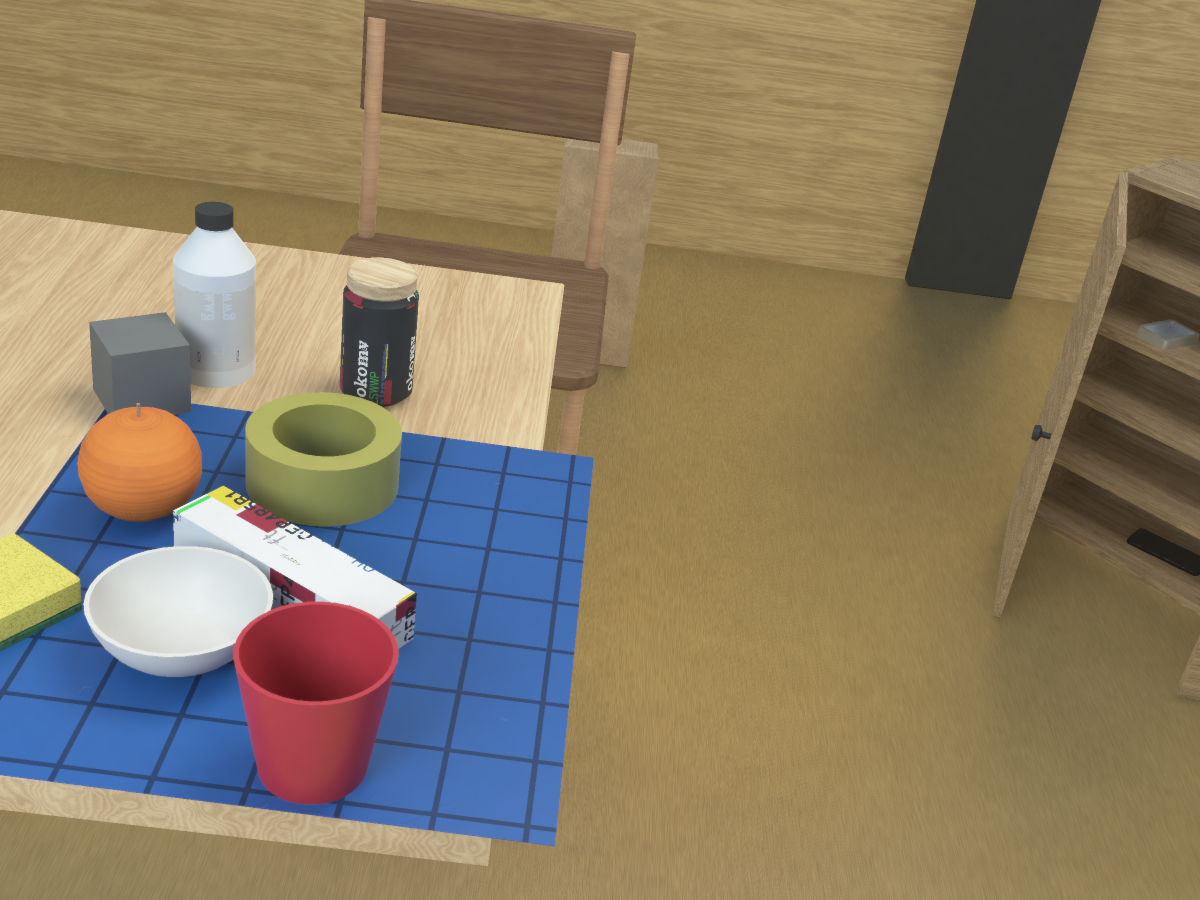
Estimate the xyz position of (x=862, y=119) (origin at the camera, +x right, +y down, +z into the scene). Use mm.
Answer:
(649, -818, 3534)

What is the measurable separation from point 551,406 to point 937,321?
1.144 m

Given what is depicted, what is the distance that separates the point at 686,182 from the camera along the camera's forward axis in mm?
3638

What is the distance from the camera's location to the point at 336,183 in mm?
3684

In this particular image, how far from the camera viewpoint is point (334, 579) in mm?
923

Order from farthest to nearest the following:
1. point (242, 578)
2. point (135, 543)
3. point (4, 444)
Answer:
point (4, 444) > point (135, 543) > point (242, 578)

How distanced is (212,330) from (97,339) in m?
0.090

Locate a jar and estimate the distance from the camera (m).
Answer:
(379, 330), 1.155 m

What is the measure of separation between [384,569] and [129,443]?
0.634 ft

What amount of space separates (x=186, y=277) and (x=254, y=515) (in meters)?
0.268

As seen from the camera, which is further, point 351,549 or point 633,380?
point 633,380

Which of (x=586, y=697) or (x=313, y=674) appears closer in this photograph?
(x=313, y=674)

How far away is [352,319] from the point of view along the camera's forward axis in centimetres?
115.8

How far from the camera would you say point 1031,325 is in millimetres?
3586

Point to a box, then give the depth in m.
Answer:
(293, 559), 0.936 m

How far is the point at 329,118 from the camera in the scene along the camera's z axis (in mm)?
3597

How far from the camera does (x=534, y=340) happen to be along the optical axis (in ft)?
4.405

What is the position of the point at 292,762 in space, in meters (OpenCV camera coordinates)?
(-0.168, 0.171, 0.782)

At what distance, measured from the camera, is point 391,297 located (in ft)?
3.757
